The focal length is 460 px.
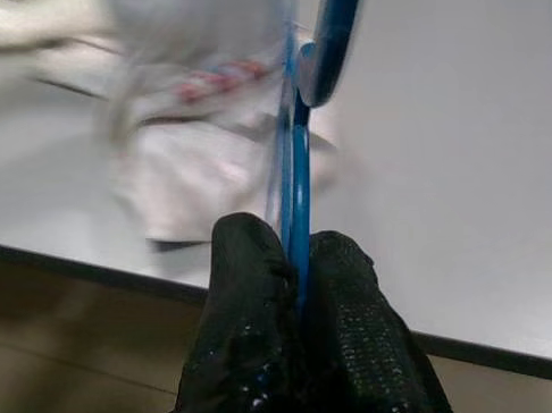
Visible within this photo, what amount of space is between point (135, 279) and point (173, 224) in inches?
1.47

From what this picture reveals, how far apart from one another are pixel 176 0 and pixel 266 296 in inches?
9.37

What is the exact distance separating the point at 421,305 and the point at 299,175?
0.170m

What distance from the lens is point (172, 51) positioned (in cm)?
28.5

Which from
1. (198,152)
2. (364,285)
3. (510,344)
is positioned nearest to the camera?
(364,285)

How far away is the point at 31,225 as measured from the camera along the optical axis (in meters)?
0.276

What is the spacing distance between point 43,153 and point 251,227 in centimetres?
30.2

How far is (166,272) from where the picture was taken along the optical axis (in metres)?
0.246

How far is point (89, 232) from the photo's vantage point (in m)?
0.271

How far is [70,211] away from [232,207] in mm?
108

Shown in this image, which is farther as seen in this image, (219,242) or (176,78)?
(176,78)

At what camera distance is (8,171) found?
1.044 feet

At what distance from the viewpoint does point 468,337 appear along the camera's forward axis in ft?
0.732

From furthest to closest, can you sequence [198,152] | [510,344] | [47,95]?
[47,95], [198,152], [510,344]

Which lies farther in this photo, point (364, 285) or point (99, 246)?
point (99, 246)

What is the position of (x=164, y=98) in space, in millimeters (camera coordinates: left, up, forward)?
(74, 71, 296)

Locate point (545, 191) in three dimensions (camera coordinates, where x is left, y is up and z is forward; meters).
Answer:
(-0.174, 0.010, 0.301)

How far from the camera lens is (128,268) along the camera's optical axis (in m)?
0.249

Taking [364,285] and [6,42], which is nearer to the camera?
[364,285]

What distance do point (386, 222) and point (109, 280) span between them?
0.543 feet

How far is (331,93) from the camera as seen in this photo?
79 mm

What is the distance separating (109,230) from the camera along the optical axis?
0.890 feet

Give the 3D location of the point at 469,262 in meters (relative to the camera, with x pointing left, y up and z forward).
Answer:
(-0.106, -0.031, 0.255)
